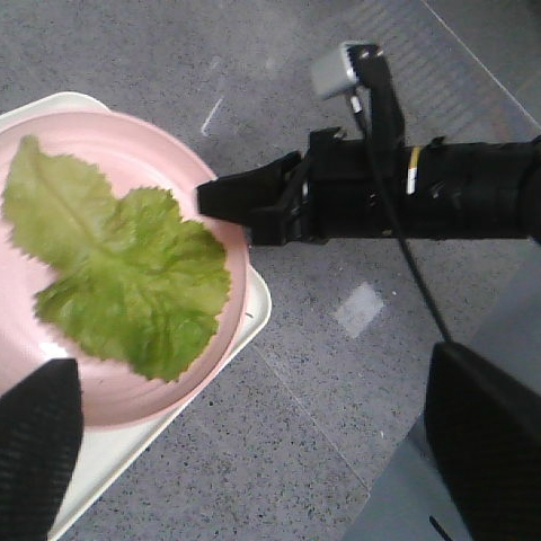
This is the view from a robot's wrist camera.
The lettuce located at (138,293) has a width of 5.7 in.
